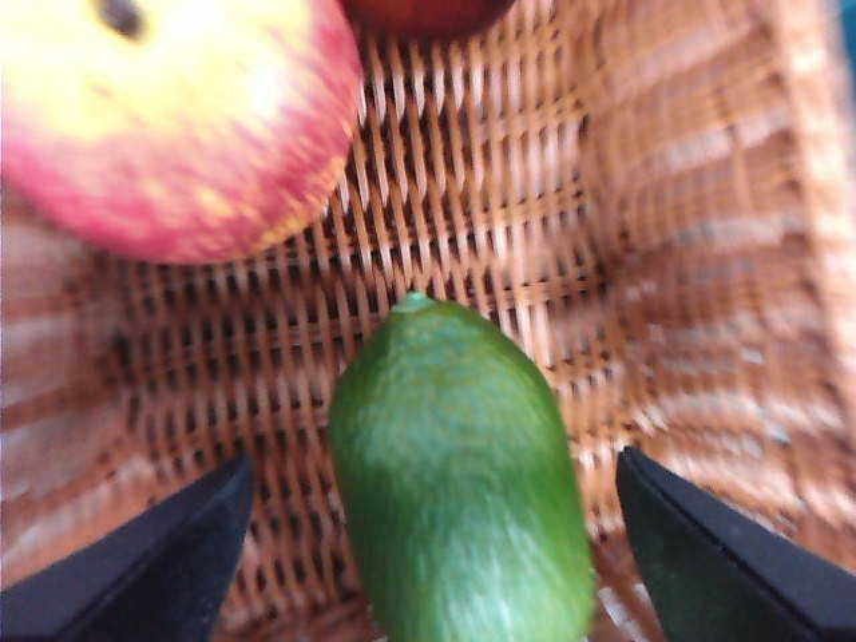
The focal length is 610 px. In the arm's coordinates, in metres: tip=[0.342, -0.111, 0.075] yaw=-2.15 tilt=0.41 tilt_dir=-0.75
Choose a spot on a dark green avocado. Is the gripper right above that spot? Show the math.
Dark green avocado: at (462, 482)
Where the gripper would land: (442, 467)
Offset right in the image: about 0.003 m
Offset up in the image: about -0.001 m
Image right, in the arm's axes = (cos(yaw), sin(yaw)) = (cos(-2.15), sin(-2.15)) = (-0.547, -0.837)
Image up, in the arm's axes = (-sin(yaw), cos(yaw)) = (0.837, -0.547)
Move = offset right * image right + offset up * image up = 0.003 * (-0.547, -0.837) + (-0.001) * (0.837, -0.547) = (-0.002, -0.002) m
New position = tip + move = (0.342, -0.111) + (-0.002, -0.002) = (0.340, -0.113) m
Length of the move = sqrt((-0.002)^2 + (-0.002)^2) = 0.003 m
Lined up (within 0.02 m)? 0.003 < 0.02, so yes
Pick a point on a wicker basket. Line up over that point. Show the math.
Wicker basket: at (562, 228)
Where the gripper would land: (442, 467)
Offset right in the image: about 0.037 m
Offset up in the image: about 0.057 m
Image right, in the arm's axes = (cos(yaw), sin(yaw)) = (cos(-2.15), sin(-2.15)) = (-0.547, -0.837)
Image up, in the arm's axes = (-sin(yaw), cos(yaw)) = (0.837, -0.547)
Move = offset right * image right + offset up * image up = 0.037 * (-0.547, -0.837) + 0.057 * (0.837, -0.547) = (0.027, -0.062) m
New position = tip + move = (0.342, -0.111) + (0.027, -0.062) = (0.369, -0.173) m
Length of the move = sqrt(0.027^2 + (-0.062)^2) = 0.068 m
Already lined up (within 0.02 m)? 0.068 >= 0.02, so no
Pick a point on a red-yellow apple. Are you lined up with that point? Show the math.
Red-yellow apple: at (174, 121)
Where the gripper would land: (442, 467)
Offset right in the image: about -0.044 m
Offset up in the image: about 0.061 m
Image right, in the arm's axes = (cos(yaw), sin(yaw)) = (cos(-2.15), sin(-2.15)) = (-0.547, -0.837)
Image up, in the arm's axes = (-sin(yaw), cos(yaw)) = (0.837, -0.547)
Move = offset right * image right + offset up * image up = -0.044 * (-0.547, -0.837) + 0.061 * (0.837, -0.547) = (0.075, 0.003) m
New position = tip + move = (0.342, -0.111) + (0.075, 0.003) = (0.417, -0.108) m
Length of the move = sqrt(0.075^2 + 0.003^2) = 0.075 m
Lined up (within 0.02 m)? 0.075 >= 0.02, so no
